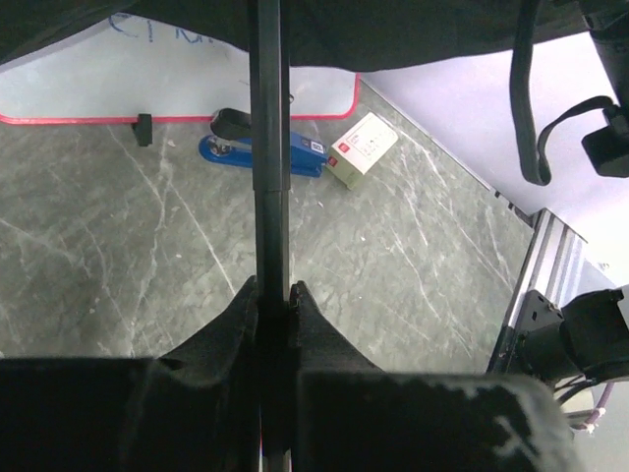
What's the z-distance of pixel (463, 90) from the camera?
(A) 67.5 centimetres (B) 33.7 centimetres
(A)
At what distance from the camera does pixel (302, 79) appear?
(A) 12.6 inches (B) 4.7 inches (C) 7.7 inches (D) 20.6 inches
(D)
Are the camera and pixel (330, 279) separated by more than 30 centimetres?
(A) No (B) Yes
(B)
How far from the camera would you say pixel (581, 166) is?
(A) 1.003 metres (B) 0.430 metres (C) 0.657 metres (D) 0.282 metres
(C)
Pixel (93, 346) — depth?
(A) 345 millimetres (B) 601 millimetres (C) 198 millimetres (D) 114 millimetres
(A)
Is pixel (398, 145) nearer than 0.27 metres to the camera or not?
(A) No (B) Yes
(A)
